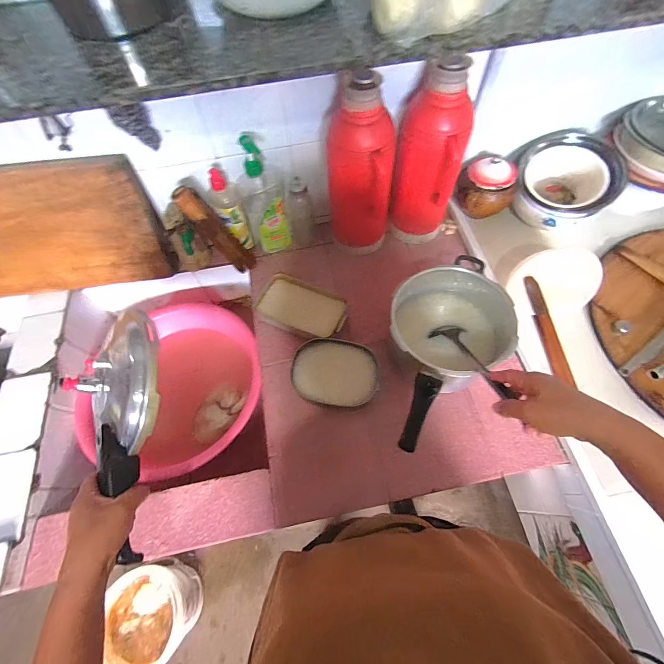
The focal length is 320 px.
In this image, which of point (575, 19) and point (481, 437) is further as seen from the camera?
point (481, 437)

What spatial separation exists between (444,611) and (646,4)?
2.313 ft

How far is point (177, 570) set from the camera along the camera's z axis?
40.37 inches

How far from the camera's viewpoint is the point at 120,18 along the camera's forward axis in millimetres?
427

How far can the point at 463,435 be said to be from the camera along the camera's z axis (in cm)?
60.8

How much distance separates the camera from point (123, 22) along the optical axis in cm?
43.1

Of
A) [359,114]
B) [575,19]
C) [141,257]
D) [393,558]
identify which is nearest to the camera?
[393,558]

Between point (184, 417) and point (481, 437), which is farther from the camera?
point (184, 417)

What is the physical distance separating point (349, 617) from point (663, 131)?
1.09 m

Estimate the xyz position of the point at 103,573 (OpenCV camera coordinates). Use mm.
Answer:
(-255, 270, 362)

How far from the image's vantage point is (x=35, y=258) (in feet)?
2.24

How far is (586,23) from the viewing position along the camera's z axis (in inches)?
15.89

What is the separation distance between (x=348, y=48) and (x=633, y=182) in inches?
28.04

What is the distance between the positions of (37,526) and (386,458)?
0.64m

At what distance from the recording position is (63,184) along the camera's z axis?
0.60 m

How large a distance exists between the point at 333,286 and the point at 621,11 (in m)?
0.59

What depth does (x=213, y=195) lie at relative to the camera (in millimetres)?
697

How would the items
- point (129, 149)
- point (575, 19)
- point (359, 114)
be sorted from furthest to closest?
point (129, 149) → point (359, 114) → point (575, 19)

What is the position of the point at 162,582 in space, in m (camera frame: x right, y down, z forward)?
(-0.520, 0.769, 0.995)

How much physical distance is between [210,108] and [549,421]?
723mm

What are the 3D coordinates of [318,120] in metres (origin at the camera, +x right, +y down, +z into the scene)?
(-0.027, -0.417, 0.638)

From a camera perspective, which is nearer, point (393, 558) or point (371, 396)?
point (393, 558)

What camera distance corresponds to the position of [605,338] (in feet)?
2.11
